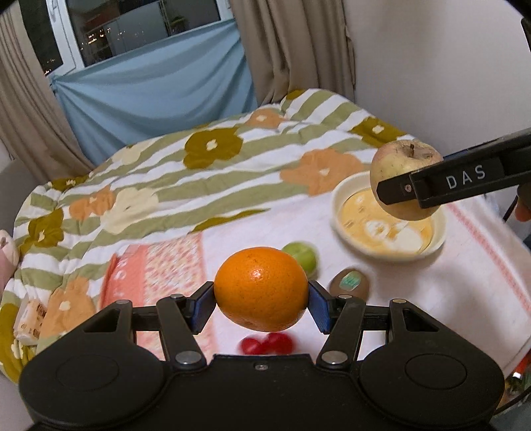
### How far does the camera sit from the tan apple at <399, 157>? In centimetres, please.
Roughly 16.1 centimetres

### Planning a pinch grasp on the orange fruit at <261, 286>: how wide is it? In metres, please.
Roughly 0.053 metres

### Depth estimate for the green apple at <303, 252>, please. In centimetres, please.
Roughly 30.8 centimetres

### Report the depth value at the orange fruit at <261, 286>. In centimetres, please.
Roughly 12.4 centimetres

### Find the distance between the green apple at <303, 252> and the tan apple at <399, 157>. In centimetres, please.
Roughly 17.6 centimetres

